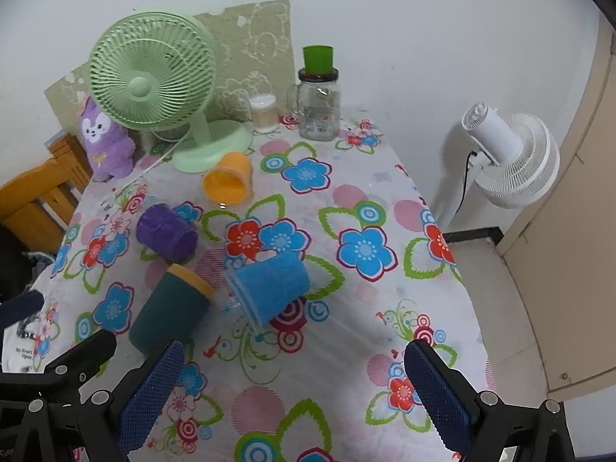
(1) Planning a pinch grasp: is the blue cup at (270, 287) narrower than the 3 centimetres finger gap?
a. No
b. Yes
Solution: a. No
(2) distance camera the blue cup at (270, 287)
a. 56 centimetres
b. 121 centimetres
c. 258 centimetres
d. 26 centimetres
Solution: d. 26 centimetres
